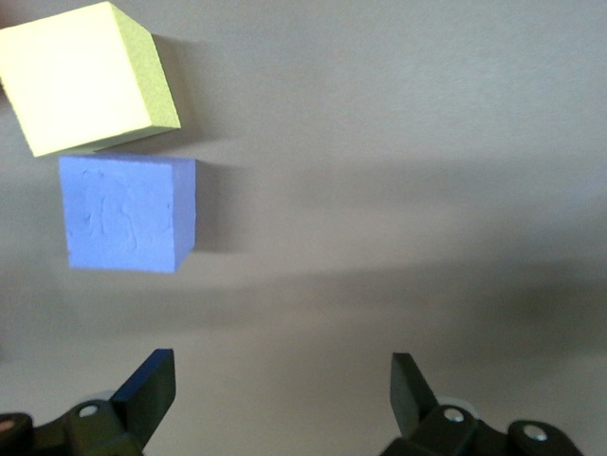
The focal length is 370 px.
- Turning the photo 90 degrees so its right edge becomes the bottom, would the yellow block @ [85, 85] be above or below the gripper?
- Above
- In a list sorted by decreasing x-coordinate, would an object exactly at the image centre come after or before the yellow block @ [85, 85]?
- Before
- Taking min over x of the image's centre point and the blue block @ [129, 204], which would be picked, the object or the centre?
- The object
